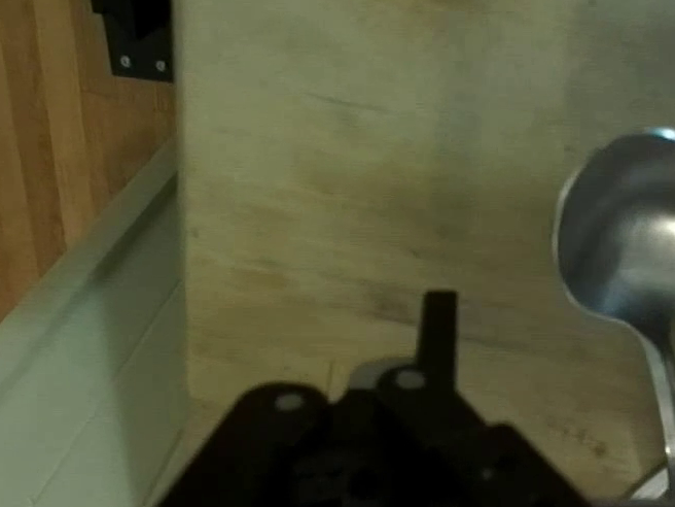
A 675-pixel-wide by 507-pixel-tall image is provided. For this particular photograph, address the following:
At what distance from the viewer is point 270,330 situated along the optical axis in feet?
0.622

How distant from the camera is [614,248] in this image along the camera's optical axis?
0.495ft

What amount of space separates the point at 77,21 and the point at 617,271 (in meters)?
1.127

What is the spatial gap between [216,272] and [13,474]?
1.827 ft

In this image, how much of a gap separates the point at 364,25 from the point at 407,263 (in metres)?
0.054

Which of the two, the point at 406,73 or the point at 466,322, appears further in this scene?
the point at 466,322

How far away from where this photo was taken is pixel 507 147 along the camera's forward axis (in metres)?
0.148

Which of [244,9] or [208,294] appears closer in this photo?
[244,9]

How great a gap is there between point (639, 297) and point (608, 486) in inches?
2.76

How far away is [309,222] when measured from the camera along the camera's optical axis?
16.8 centimetres

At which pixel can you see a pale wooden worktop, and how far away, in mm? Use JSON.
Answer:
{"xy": [367, 97], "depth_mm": 148}

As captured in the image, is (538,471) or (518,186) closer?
(538,471)

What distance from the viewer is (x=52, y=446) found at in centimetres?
68.5

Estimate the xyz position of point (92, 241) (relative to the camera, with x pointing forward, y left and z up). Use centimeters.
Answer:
(88.7, 26.6, 1.3)

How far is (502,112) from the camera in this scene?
14.4cm

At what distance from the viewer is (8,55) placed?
120.2 centimetres

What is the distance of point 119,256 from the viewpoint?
89.2 cm

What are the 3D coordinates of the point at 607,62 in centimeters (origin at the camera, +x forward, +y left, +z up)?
(13.3, -4.9, 3.5)
